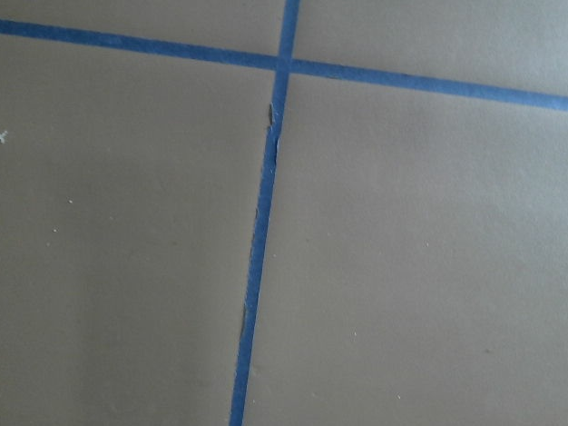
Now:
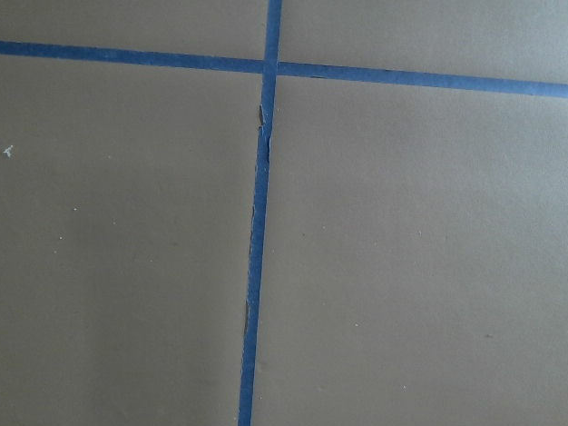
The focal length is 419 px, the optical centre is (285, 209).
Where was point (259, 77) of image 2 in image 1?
[272, 74]
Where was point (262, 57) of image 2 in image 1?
[276, 53]
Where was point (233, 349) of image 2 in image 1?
[229, 351]
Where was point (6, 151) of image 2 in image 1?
[0, 137]
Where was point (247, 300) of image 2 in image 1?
[246, 303]
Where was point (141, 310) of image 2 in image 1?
[137, 308]
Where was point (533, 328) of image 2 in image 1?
[534, 346]
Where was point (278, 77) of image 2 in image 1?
[291, 75]
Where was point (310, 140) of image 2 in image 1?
[321, 143]
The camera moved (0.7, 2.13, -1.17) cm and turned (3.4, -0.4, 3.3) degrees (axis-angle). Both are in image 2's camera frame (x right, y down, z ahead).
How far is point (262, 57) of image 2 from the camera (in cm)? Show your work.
In image 1: (276, 53)
Lens distortion: small
With the camera's turn undone = (276, 53) rotated by (-3.4, 0.4, -3.3) degrees = (271, 81)
Parallax in y = 81 - 57 = 24 px
Pixels from centre = 81 - 209 = -128 px
Depth = (focal length × move down - pixels from centre × move ahead) / parallax = (419 × 2.13 - (-128) × (-1.17)) / 24 = (892.47 - 149.76) / 24 = 742.71 / 24 = 30.9 cm
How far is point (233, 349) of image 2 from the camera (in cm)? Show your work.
In image 1: (229, 351)
Lens distortion: small
With the camera's turn undone = (229, 351) rotated by (-3.4, 0.4, -3.3) degrees = (240, 382)
Parallax in y = 382 - 349 = 33 px
Pixels from centre = 382 - 209 = 173 px
Depth = (focal length × move down - pixels from centre × move ahead) / parallax = (419 × 2.13 - 173 × (-1.17)) / 33 = (892.47 - (-202.41)) / 33 = 1094.88 / 33 = 33.2 cm
